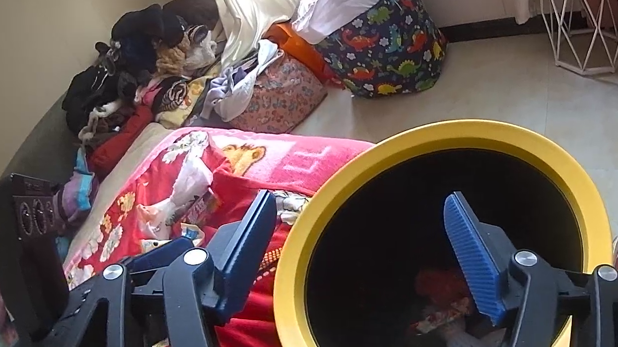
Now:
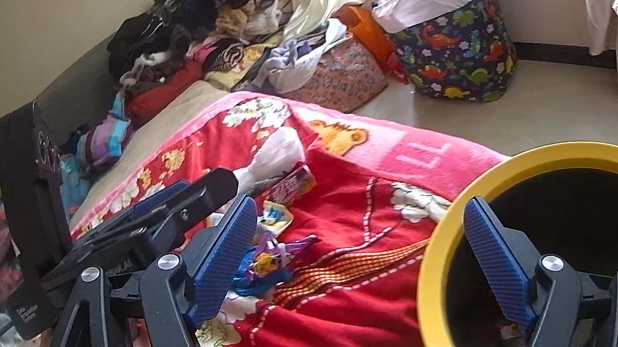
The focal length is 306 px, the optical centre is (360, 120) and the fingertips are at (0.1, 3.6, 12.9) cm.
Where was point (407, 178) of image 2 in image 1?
[287, 185]
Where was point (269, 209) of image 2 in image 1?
[185, 230]
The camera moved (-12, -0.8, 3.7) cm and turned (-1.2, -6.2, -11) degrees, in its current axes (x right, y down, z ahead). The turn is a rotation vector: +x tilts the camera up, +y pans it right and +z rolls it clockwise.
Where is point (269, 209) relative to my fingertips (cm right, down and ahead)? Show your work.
In image 1: (185, 230)
Lens distortion: too large to triangulate
Depth by eye ≈ 34.9 cm
Right of the camera ≈ -11.1 cm
Down from the camera ≈ 10.9 cm
From the fingertips = (right, down, depth) - fingertips = (-11.1, 10.9, 34.9) - (0.1, 3.6, 12.9) = (-11.2, 7.3, 22.0) cm
If I closed now, would that point be between the fingertips? no
